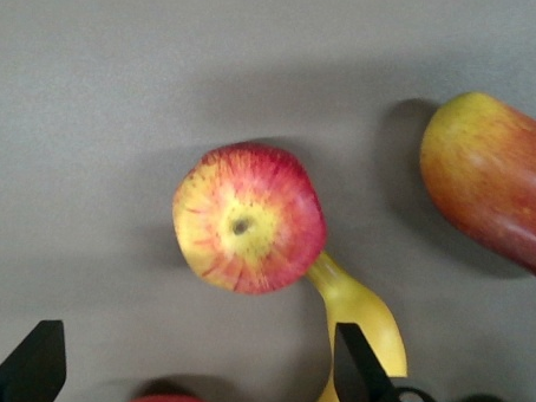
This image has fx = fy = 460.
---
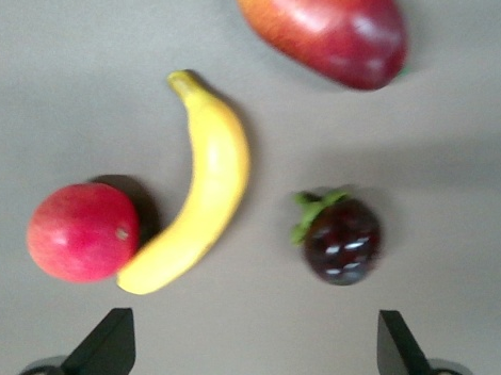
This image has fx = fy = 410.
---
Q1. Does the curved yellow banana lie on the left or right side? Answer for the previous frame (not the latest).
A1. right

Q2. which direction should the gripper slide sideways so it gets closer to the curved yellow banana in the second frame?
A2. left

